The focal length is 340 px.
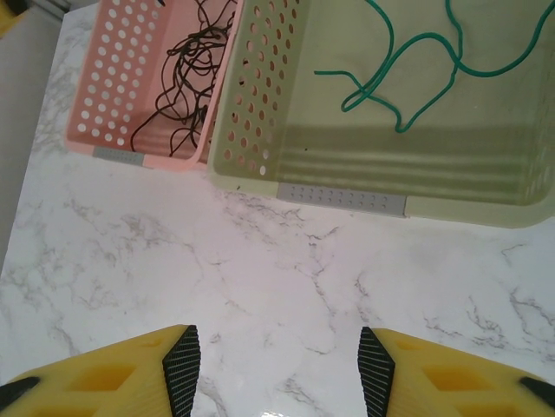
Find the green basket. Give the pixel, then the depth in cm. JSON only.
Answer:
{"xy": [342, 199], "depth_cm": 19.6}

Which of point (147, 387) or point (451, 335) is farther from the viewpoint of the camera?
point (451, 335)

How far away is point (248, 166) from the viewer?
0.933ft

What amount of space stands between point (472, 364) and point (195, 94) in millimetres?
379

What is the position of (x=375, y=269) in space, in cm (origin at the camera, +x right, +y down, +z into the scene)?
(7.5, 4.5, 26.2)

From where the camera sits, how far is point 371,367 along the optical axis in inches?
3.24

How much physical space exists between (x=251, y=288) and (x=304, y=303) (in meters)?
0.056

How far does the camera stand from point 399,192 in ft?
0.856

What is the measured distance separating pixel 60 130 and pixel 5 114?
14.5cm

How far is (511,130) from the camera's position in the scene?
22.9cm

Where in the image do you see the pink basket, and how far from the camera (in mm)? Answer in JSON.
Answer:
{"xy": [120, 78], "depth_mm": 404}

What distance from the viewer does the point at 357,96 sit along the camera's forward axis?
289mm

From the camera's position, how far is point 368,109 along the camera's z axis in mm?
283

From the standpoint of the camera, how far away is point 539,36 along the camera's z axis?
228 millimetres

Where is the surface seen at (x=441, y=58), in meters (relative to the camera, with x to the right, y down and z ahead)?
(0.125, -0.116, 0.259)

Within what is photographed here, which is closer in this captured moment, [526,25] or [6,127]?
[526,25]

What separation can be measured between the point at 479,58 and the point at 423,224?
126mm

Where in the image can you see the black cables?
(191, 52)

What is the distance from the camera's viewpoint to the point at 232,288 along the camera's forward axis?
1.067 feet

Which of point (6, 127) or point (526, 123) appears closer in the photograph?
point (526, 123)
